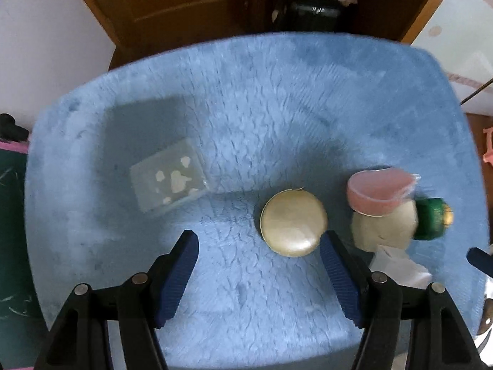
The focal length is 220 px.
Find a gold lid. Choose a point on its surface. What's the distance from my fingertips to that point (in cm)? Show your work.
Where the fingertips would meet: pixel (257, 234), depth ≈ 13.1 cm
Gold lid: pixel (292, 218), depth ≈ 15.9 cm
Forward = object depth - fingertip depth = 15.9 - 13.1 = 2.8 cm
Right of the fingertips ≈ 2.6 cm
Down from the fingertips ≈ -0.5 cm
Distance = √(forward² + right² + down²) = √(2.8² + 2.6² + (-0.5)²) = 3.9 cm
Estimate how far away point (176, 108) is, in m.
0.19
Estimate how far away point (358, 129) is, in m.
0.18
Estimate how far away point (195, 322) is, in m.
0.16
